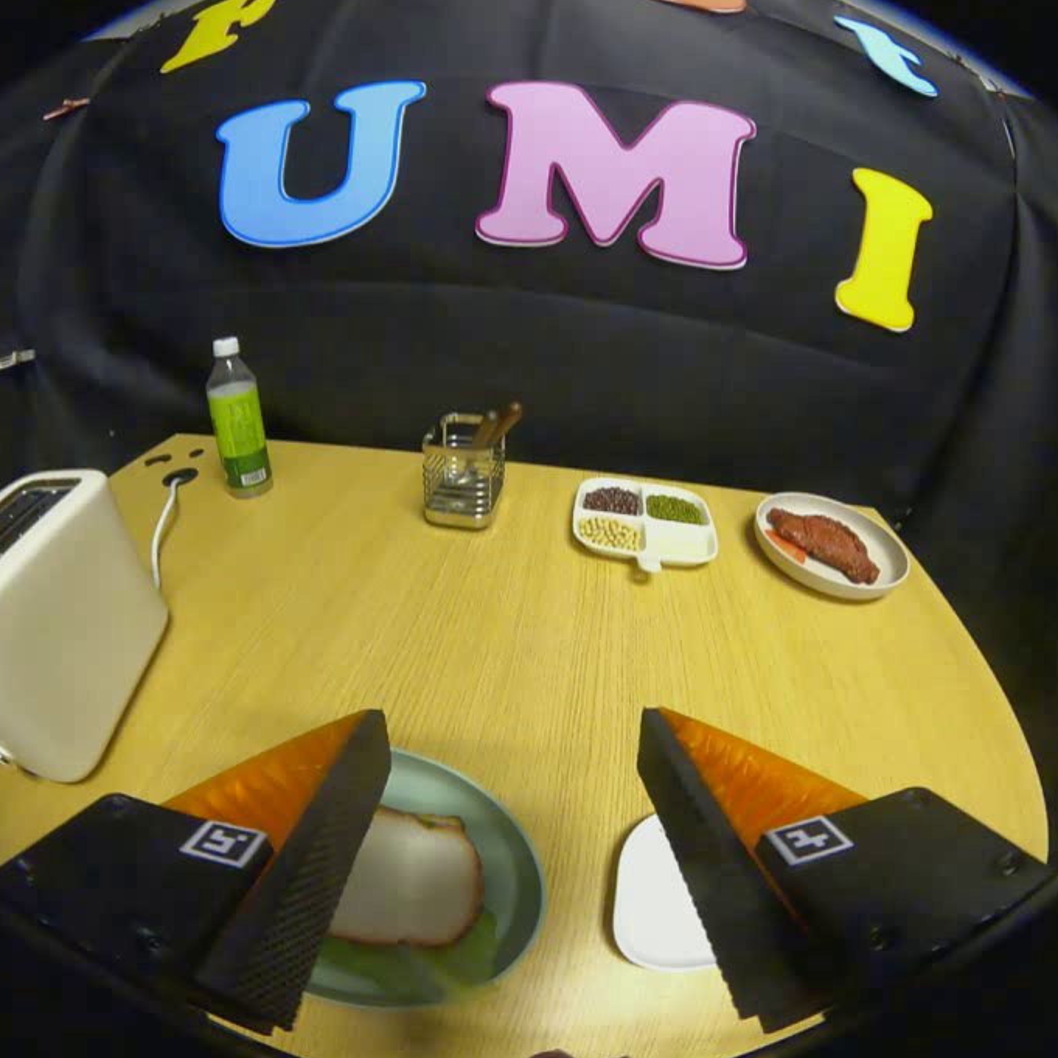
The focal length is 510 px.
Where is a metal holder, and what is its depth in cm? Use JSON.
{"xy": [466, 473], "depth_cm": 50.9}
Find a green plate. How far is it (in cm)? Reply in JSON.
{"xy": [511, 861], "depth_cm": 21.6}
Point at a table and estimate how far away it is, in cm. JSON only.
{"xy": [477, 642], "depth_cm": 38.8}
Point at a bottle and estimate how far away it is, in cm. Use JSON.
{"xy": [238, 438], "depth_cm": 51.2}
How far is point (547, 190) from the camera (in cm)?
49.9
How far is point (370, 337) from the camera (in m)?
0.626
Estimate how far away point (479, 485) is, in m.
0.520
